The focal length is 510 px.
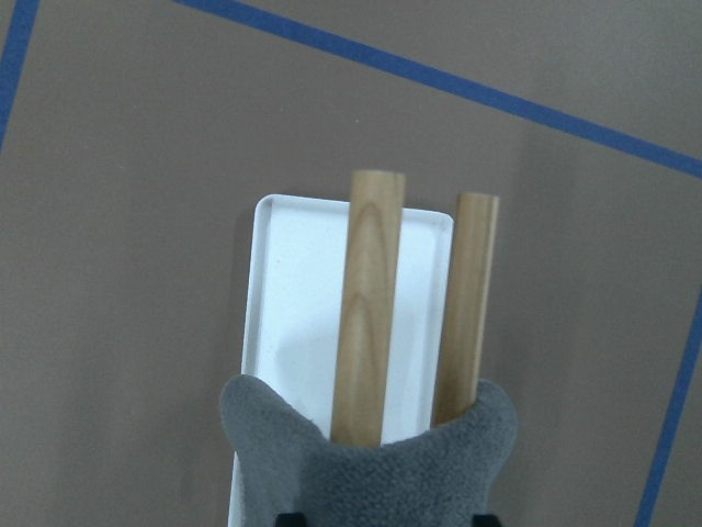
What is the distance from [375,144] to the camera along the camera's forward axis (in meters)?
0.271

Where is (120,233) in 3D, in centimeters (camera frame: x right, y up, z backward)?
(-11.5, 1.6, -25.4)

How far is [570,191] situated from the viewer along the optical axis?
290 mm

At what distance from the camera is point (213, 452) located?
0.874ft

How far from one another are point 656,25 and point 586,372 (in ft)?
0.670

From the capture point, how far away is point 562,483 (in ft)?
0.981

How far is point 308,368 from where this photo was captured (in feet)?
0.883

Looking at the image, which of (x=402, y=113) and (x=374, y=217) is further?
(x=402, y=113)

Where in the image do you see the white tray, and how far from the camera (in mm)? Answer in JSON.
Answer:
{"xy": [291, 287], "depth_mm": 267}

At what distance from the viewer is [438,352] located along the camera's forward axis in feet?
0.916

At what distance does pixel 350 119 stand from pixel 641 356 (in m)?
0.219

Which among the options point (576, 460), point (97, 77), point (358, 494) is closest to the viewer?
point (358, 494)

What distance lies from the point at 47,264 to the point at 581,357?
0.957ft

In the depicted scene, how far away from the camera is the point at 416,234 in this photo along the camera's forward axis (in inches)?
10.83

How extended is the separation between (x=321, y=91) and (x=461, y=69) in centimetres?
7.7

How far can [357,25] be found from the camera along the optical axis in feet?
0.872

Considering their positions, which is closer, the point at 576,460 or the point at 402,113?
the point at 402,113

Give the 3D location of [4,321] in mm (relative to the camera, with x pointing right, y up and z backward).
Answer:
(-169, -27, -248)
